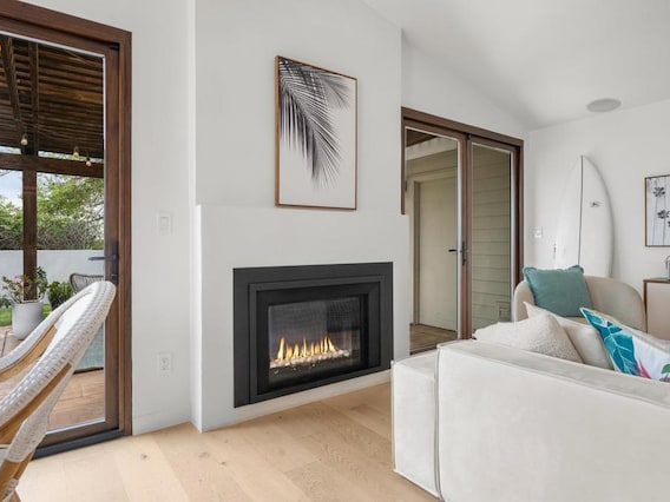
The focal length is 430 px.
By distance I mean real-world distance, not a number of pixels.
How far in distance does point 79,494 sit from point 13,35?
7.02ft

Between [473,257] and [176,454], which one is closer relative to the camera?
[176,454]

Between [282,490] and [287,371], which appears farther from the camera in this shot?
[287,371]

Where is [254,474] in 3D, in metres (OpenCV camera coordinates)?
(-0.36, 1.01, 1.96)

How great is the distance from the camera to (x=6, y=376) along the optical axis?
1312 millimetres

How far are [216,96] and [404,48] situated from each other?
6.02ft

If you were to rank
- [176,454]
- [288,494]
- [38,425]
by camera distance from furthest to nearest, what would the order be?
[176,454]
[288,494]
[38,425]

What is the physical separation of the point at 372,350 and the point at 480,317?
1654mm

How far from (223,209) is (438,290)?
2430mm

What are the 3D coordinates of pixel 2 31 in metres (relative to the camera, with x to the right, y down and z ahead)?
(-1.59, -1.05, 2.12)

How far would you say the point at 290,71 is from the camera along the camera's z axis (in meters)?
2.79

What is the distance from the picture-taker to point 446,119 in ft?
12.8

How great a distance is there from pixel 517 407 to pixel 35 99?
2.62m

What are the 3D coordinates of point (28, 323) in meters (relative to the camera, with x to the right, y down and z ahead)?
(-1.51, 0.36, 2.19)

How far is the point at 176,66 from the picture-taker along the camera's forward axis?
2.51 m

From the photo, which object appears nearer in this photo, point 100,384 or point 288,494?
point 288,494

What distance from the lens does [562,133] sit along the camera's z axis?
14.7 ft

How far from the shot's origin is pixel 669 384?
3.62 ft

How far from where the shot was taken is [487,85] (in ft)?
13.2

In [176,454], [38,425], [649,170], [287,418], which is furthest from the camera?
[649,170]

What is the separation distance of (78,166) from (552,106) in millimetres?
4047

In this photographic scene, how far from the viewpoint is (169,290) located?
2.52m

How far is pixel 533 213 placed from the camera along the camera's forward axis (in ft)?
15.5
